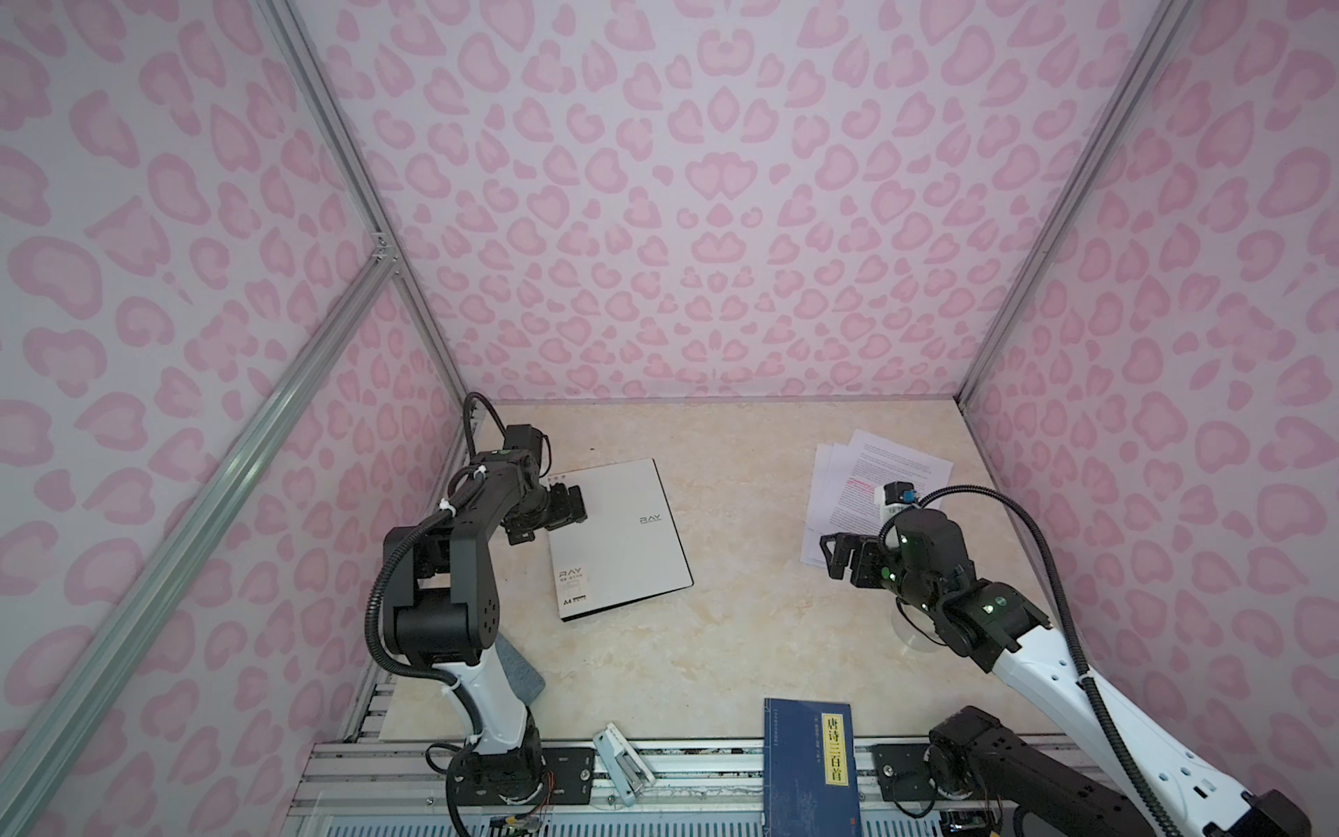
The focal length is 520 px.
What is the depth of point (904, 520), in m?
0.615
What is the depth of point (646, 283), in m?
1.032
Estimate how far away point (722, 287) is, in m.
1.043
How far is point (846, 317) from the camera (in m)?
1.096
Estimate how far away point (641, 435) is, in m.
1.168
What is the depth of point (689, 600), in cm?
92.5
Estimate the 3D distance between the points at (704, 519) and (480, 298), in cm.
62.9
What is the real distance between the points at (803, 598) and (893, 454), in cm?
41.4
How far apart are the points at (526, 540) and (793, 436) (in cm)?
60.9
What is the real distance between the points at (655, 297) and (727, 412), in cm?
31.5
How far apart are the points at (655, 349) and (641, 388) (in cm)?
12.6
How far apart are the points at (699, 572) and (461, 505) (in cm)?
49.5
